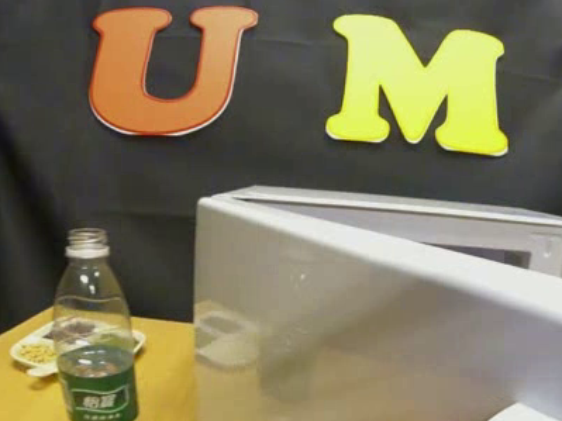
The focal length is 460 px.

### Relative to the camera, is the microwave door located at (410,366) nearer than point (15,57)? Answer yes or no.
yes

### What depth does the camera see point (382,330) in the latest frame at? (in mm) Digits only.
158

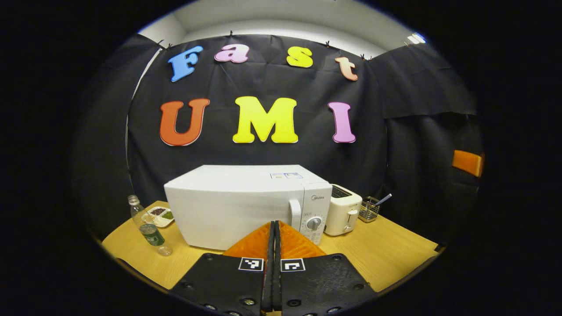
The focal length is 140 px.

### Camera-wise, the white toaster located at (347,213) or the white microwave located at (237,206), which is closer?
white microwave

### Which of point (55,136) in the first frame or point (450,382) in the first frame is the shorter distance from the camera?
point (450,382) in the first frame

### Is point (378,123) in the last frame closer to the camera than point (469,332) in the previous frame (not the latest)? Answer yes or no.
no

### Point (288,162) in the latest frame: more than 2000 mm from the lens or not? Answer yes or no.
no

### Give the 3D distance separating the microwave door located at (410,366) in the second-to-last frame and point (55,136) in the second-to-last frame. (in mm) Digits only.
756

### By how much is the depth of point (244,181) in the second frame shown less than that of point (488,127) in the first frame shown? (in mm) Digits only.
463

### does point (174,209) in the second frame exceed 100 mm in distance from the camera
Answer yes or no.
yes

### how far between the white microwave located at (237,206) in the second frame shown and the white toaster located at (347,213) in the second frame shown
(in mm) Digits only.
308

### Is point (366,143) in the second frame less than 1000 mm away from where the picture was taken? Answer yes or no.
yes

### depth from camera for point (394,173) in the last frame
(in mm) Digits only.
705

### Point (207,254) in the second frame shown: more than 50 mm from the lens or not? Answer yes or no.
yes

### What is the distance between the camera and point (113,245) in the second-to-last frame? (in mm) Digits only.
733

